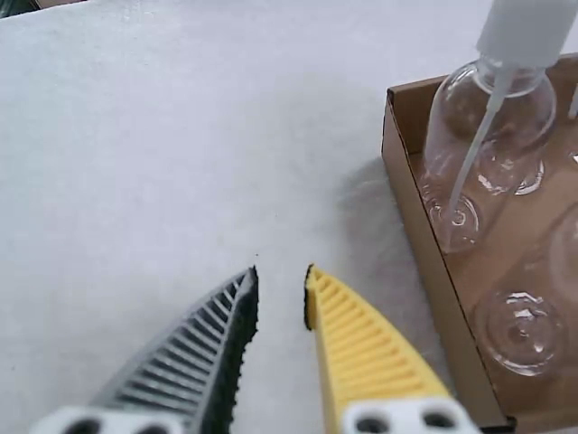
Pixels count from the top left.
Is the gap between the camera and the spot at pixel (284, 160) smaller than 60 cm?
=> Yes.
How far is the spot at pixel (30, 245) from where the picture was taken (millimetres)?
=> 275
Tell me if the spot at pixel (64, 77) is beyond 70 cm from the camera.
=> No.
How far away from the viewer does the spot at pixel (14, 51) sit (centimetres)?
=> 39.2
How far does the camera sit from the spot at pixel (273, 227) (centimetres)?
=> 26.4
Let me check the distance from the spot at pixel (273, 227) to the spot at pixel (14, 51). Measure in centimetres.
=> 33.1
